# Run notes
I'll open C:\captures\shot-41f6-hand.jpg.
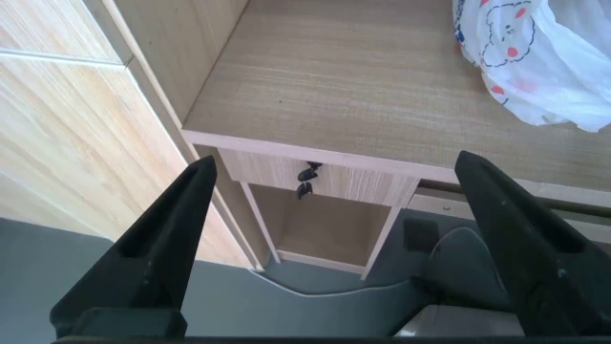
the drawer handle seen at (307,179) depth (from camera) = 42.4 cm
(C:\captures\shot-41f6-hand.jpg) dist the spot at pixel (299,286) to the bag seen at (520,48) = 81.5 cm
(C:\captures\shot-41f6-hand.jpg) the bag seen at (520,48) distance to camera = 31.9 cm
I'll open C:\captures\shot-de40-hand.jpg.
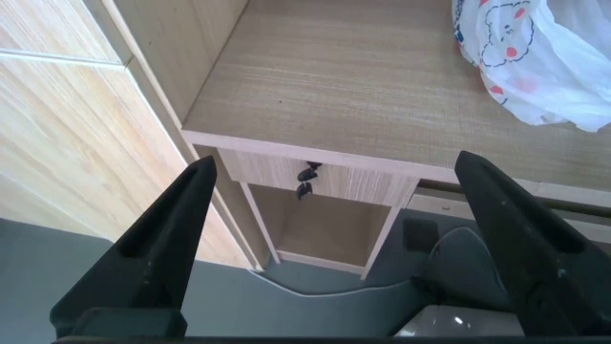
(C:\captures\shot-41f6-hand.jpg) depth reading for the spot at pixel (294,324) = 89.1 cm
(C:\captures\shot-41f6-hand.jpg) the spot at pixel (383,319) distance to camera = 88.7 cm
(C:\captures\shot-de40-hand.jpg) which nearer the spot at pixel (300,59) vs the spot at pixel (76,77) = the spot at pixel (76,77)
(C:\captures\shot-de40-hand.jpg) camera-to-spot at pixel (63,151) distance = 47.0 cm
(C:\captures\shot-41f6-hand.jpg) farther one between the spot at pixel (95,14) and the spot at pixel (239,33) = the spot at pixel (239,33)
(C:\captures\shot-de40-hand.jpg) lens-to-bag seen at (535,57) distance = 31.2 cm
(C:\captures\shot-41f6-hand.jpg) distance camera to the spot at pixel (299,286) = 94.6 cm
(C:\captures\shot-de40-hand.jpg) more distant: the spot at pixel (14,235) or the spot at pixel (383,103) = the spot at pixel (14,235)
